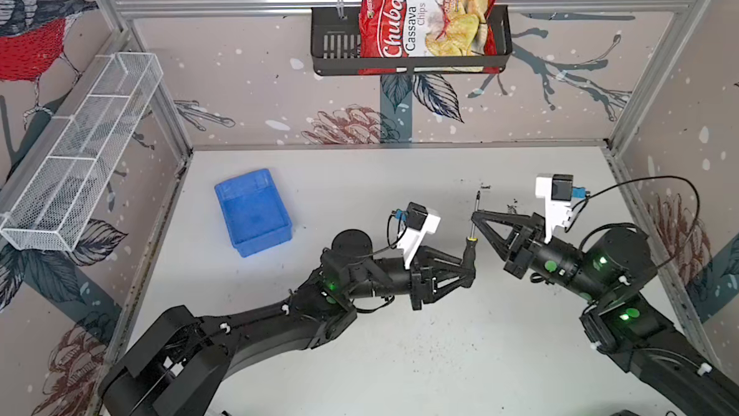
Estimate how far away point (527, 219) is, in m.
0.650
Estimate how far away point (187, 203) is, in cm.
113.1
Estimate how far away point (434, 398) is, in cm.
83.1
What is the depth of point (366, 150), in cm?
128.0
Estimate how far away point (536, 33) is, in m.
1.040
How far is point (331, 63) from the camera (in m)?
0.944
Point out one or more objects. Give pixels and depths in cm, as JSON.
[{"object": "red cassava chips bag", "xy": [396, 19], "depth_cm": 88.7}]
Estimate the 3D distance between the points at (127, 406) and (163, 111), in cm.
86.5
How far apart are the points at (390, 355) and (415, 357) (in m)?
0.049
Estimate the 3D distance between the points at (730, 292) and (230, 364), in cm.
92.8
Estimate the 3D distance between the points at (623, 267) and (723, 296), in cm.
55.5
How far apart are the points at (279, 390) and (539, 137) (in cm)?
92.5
